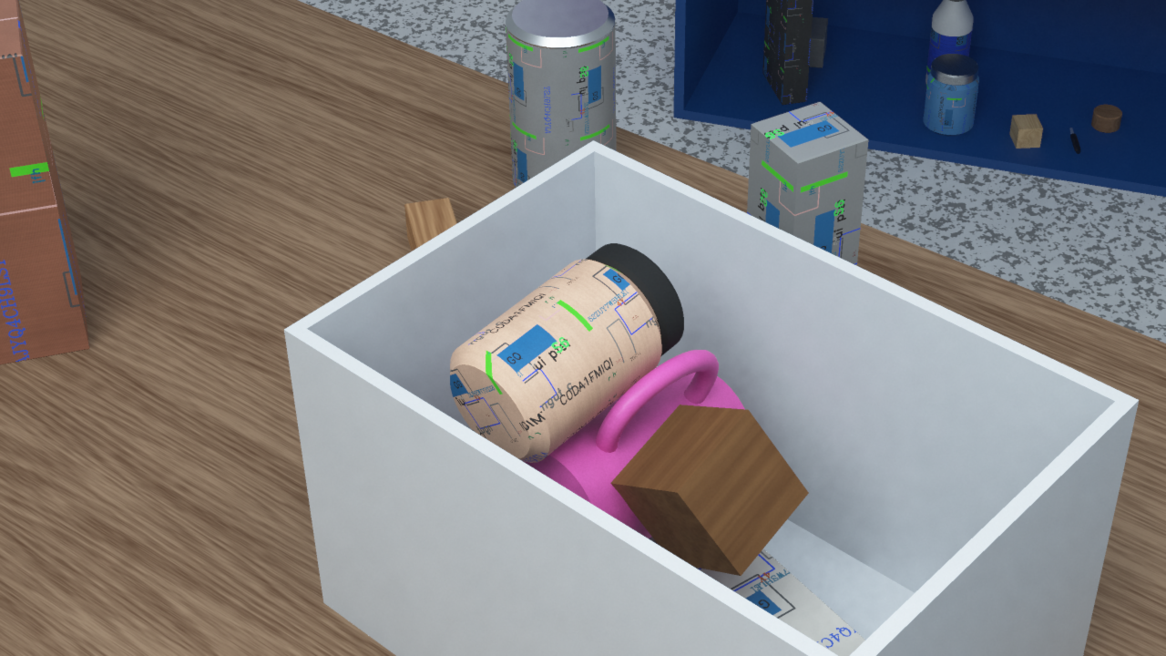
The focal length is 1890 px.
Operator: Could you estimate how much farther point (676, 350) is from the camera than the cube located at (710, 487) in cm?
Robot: 16.2 centimetres.
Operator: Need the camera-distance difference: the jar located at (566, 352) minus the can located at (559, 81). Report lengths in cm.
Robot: -32.6 centimetres.
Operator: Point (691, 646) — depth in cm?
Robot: 71.3 centimetres.
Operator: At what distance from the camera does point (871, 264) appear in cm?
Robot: 113.2 centimetres.
